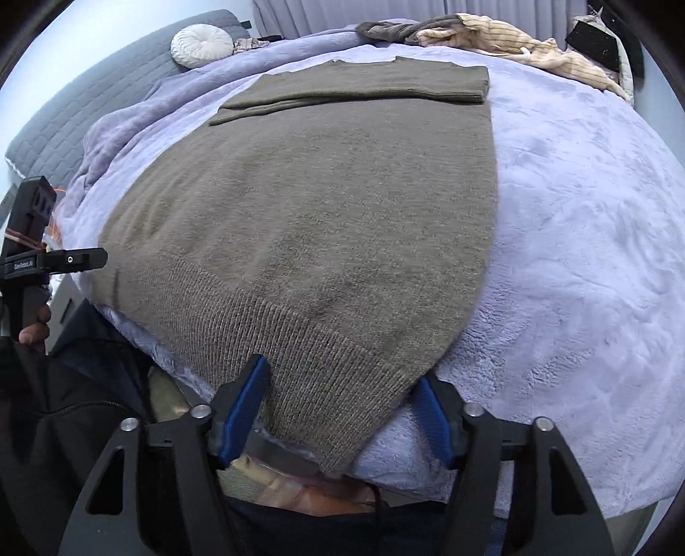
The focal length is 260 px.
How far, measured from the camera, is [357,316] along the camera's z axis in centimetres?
10.3

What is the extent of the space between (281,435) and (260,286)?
72 mm

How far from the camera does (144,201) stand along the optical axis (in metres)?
0.210

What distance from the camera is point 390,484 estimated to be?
8.9 centimetres

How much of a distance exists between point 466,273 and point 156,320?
192mm

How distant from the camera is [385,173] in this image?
140mm

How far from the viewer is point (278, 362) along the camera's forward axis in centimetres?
11.0

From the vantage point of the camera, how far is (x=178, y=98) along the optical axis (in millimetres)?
461

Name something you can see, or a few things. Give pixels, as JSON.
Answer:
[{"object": "round white cushion", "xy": [201, 44]}]

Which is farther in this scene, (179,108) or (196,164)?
(179,108)

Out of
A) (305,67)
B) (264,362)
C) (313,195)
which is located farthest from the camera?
(305,67)

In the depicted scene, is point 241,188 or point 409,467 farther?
point 241,188

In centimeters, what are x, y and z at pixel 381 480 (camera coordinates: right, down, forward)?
(2.0, 8.2, 9.1)

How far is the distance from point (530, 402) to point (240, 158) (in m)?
0.248

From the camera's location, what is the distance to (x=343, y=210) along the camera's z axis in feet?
0.435

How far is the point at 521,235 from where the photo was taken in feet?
0.340

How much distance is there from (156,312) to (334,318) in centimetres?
13.3

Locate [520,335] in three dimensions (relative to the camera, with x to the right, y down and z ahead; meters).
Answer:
(0.078, 0.018, 0.090)
